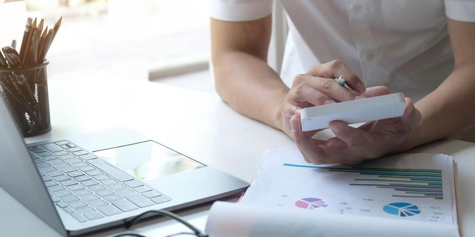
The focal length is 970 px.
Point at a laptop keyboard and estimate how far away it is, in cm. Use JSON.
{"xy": [89, 183], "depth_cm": 107.6}
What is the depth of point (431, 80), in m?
1.56
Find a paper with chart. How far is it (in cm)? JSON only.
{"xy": [359, 186], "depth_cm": 106.1}
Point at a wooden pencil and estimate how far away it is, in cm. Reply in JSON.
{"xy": [29, 44], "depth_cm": 126.5}
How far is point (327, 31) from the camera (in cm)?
157.7
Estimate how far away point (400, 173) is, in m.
1.10
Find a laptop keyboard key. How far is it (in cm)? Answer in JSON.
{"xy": [138, 200], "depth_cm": 103.0}
